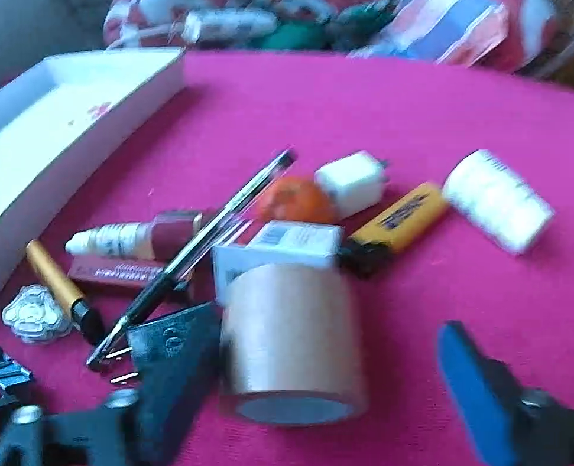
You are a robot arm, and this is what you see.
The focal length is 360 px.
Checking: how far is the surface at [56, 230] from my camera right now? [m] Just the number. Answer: 0.216
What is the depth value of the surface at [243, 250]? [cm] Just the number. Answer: 14.9
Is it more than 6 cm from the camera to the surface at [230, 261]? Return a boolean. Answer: True
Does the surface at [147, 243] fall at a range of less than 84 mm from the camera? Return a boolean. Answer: False
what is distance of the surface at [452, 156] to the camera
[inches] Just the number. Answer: 9.6
